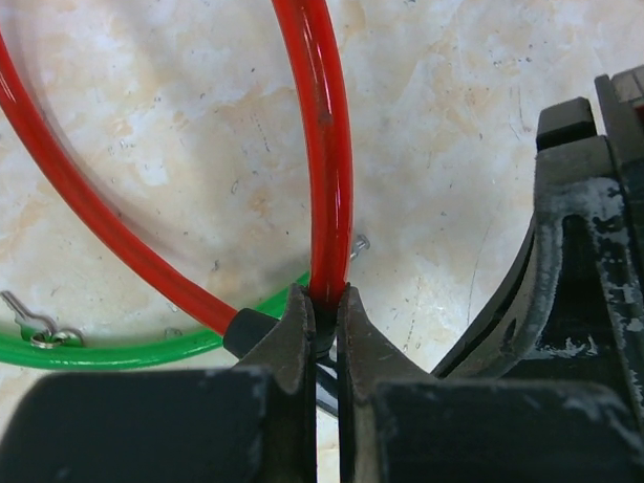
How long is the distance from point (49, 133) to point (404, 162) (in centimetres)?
18.0

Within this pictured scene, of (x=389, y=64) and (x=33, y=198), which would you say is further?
(x=389, y=64)

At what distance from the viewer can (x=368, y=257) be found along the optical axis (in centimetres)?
23.1

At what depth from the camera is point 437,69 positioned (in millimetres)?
230

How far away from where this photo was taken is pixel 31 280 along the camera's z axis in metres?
0.20

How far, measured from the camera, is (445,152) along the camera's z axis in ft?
0.77

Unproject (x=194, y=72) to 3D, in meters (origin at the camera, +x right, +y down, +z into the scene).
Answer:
(-0.065, -0.086, 0.210)

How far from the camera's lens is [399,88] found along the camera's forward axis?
22.7 centimetres

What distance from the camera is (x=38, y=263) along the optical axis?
0.671 ft

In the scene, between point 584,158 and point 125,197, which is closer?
point 584,158

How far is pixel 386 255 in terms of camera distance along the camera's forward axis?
0.23 meters

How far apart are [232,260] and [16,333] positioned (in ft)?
0.37

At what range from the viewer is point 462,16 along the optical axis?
0.756 feet

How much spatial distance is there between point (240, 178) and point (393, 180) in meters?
0.08

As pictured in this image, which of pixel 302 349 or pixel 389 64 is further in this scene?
pixel 389 64

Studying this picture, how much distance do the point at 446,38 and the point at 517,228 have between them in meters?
0.12

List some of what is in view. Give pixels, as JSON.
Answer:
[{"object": "small key ring", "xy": [41, 333]}, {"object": "red cable lock", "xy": [324, 150]}]

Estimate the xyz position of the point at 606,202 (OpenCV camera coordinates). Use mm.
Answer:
(42, -6, 60)
